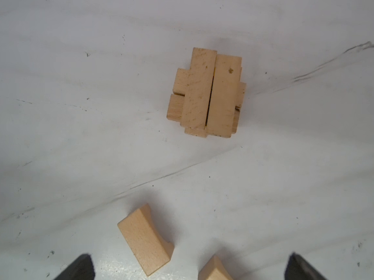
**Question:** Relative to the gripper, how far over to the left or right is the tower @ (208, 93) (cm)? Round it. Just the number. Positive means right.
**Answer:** +2

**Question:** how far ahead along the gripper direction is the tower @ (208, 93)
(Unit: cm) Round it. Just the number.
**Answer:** 15

